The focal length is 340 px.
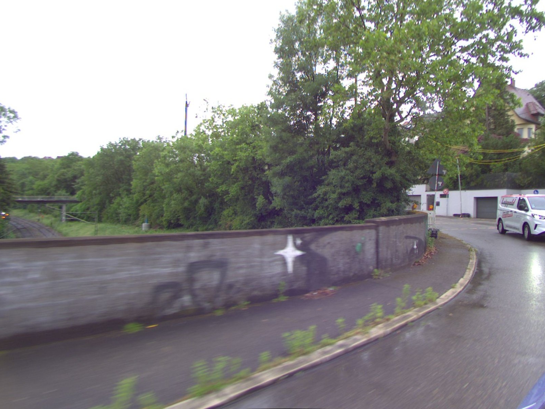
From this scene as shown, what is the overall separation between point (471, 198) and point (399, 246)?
31811 mm

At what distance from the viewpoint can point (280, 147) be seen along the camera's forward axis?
22.1m

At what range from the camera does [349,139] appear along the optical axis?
1858cm

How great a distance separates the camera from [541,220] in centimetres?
1328

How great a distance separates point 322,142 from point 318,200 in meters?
3.06

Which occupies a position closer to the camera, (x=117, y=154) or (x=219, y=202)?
(x=219, y=202)

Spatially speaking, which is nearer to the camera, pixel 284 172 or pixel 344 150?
pixel 344 150

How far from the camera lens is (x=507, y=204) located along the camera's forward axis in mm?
16574

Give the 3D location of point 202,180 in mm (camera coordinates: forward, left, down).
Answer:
(38765, 7929, -2663)

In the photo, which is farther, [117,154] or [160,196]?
[117,154]

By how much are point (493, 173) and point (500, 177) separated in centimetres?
97

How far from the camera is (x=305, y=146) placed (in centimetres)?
1849

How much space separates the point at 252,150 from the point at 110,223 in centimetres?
5264

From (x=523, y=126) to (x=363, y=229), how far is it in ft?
150

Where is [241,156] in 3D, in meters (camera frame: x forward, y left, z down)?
(25.82, 2.37, -3.53)

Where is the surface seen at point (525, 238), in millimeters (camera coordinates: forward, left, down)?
(13978, -10806, 1394)

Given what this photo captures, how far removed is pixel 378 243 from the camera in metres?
6.47

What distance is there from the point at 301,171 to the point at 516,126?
3215 centimetres

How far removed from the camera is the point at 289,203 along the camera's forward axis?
64.1 feet

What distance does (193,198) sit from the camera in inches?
1498

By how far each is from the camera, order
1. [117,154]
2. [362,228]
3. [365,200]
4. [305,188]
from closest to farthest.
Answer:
1. [362,228]
2. [365,200]
3. [305,188]
4. [117,154]

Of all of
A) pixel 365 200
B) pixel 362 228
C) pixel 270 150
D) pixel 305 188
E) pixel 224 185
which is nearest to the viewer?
pixel 362 228

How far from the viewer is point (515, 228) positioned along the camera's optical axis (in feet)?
50.5
